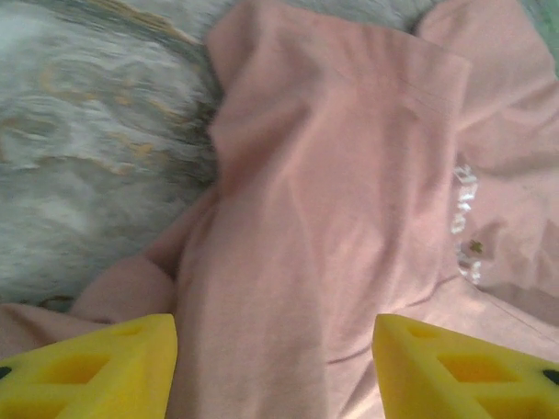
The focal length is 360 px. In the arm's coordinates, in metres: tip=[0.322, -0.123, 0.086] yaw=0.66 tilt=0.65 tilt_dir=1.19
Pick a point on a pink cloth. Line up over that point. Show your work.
Pink cloth: at (263, 249)
Spot straight below the gripper: (231, 302)
Gap right in the image ~ 0.013 m
Gap up in the image ~ 0.015 m
Image right, in the arm's axes = (cos(yaw), sin(yaw)) = (cos(0.66), sin(0.66)) = (0.790, 0.613)
Image up, in the arm's axes = (-sin(yaw), cos(yaw)) = (-0.613, 0.790)
Move = gap right * image right + gap up * image up = 0.013 * (0.790, 0.613) + 0.015 * (-0.613, 0.790) = (0.001, 0.020) m
New position = tip + move = (0.322, -0.123) + (0.001, 0.020) = (0.323, -0.103) m
Length of the move = sqrt(0.001**2 + 0.020**2) = 0.02002 m
Lined up to begin with (within 0.02 m)? 0.02002 >= 0.02, so no
